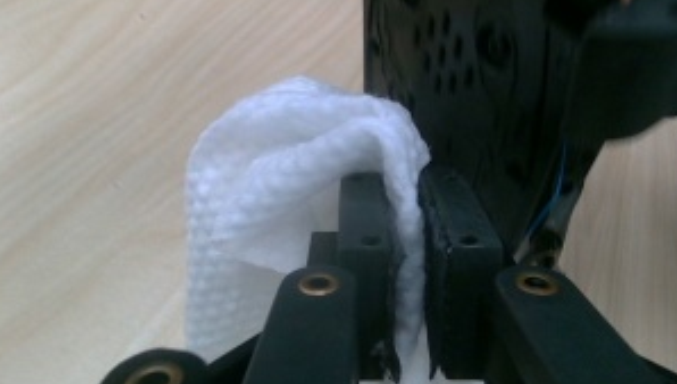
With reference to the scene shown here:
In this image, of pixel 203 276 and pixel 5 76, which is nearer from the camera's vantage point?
pixel 203 276

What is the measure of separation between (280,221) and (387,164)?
29 mm

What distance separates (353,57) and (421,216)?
233mm

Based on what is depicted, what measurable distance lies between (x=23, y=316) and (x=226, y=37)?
0.183m

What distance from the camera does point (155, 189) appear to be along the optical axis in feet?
0.709

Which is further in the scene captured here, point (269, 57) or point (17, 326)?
point (269, 57)

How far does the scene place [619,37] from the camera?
6.4 centimetres

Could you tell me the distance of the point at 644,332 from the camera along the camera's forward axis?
0.235m

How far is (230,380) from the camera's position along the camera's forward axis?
0.066 metres

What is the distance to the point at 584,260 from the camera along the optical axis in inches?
9.99

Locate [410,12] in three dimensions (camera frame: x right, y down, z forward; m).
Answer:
(0.017, -0.042, 0.114)

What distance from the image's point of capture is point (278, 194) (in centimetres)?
10.5

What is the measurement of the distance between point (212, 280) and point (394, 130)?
60 mm

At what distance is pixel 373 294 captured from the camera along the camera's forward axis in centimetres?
8.0

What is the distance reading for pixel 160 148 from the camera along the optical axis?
0.230 m

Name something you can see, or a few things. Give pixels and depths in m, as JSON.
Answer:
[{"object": "white wipe", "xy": [257, 210], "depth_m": 0.108}]

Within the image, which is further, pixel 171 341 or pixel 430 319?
pixel 171 341

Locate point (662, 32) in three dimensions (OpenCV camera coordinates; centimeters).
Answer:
(4.3, -2.1, 6.3)
